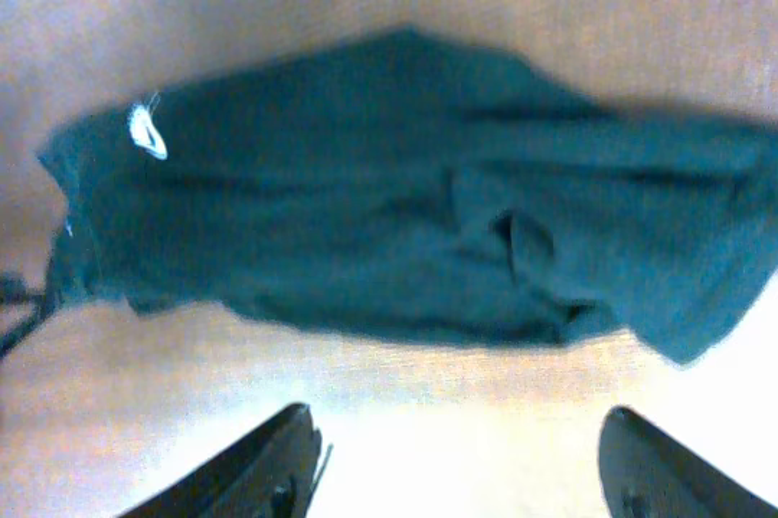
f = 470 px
Q: Give the distance from the end effector fingertips to the fabric at pixel x=395, y=194. (in cm)
A: 20.3
